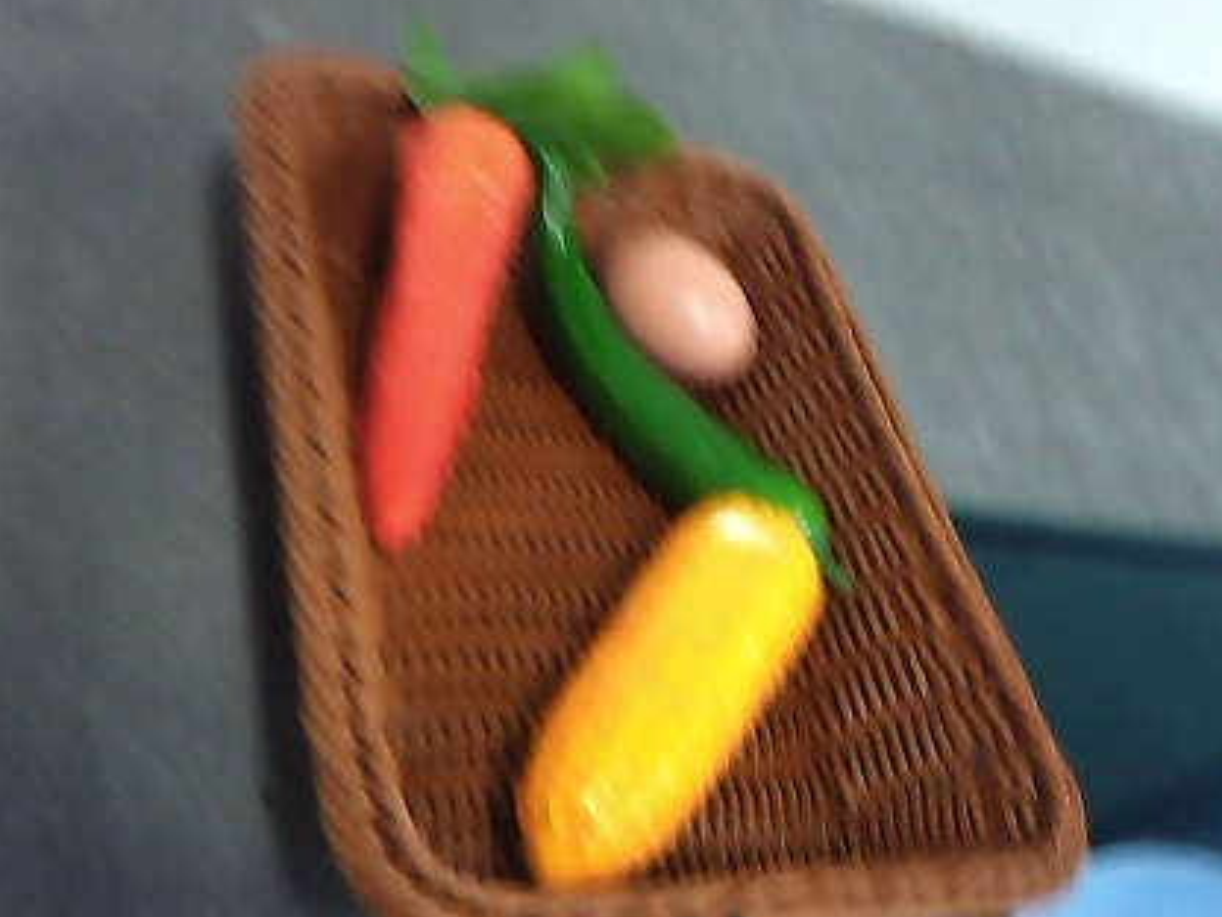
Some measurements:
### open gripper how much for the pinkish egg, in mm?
41

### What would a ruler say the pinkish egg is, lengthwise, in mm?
64

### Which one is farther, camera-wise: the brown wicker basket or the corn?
brown wicker basket

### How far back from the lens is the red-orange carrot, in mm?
383

